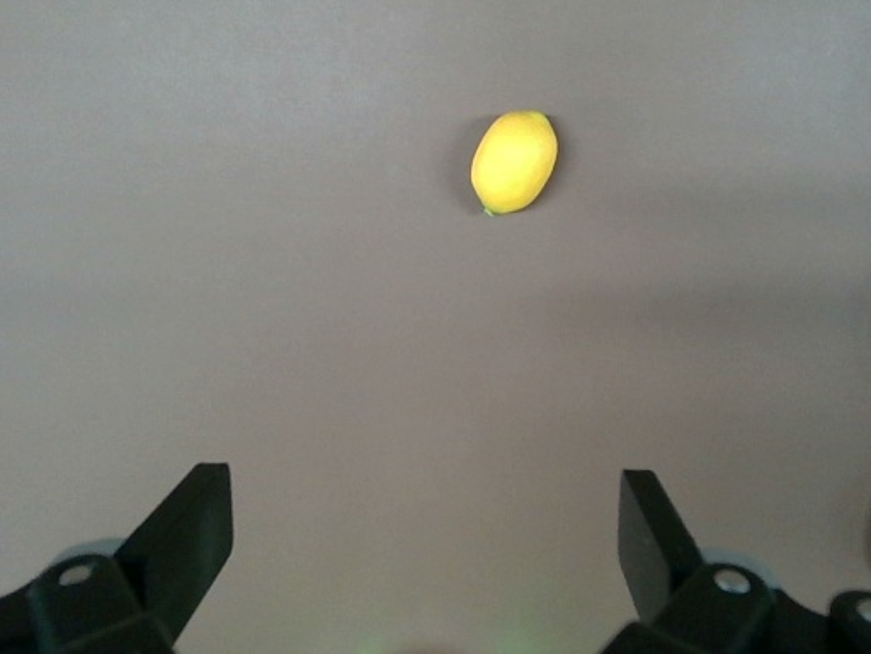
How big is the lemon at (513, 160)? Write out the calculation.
Actual span: about 9.0 cm
Opposite edges: (488, 211), (539, 111)
Span in pixels = sqrt((539 - 488)^2 + (211 - 111)^2) = 112 px
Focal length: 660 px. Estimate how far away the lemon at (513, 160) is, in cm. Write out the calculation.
Distance from the camera = focal length * actual span / span in pixels = 660 * 9.0 / 112 = 53.0 cm
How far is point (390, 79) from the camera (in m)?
0.57
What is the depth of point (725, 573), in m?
0.11
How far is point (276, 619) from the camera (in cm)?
68.2
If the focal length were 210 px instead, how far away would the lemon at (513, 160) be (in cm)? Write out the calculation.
Distance from the camera = focal length * actual span / span in pixels = 210 * 9.0 / 112 = 16.9 cm
